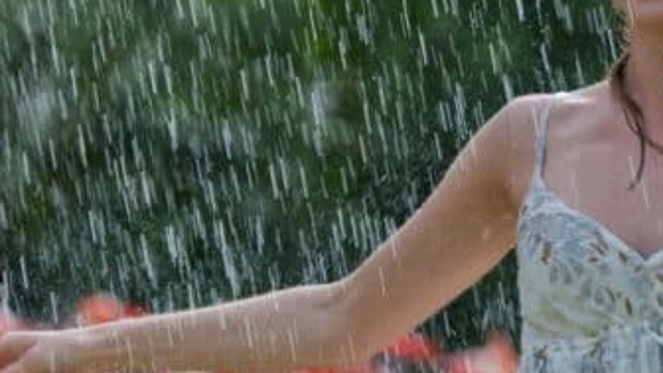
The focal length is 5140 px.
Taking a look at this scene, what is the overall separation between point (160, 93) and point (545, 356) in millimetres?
9777

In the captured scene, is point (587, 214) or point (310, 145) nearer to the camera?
point (587, 214)

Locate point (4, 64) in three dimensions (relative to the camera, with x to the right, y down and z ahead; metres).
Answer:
(-1.00, -0.38, 15.84)

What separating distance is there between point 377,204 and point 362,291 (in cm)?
895

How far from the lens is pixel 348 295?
6656 mm

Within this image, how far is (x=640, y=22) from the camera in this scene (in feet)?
20.2

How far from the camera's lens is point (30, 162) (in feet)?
52.7

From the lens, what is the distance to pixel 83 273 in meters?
16.1

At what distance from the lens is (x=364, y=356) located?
665cm

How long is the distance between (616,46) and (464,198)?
26.8 feet

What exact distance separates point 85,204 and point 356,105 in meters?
1.03

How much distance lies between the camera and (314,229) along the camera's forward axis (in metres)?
15.7

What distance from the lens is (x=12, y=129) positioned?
15921 millimetres

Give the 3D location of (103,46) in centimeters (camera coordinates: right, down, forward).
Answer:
(-70, -43, 1589)

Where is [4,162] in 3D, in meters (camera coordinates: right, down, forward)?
(-1.01, -0.07, 15.99)

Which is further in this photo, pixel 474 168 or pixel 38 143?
pixel 38 143

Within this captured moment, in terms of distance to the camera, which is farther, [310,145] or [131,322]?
[310,145]

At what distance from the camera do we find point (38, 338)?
650cm

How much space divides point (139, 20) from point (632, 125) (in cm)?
960

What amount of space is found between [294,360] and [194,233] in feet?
30.7

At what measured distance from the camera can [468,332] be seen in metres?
15.2
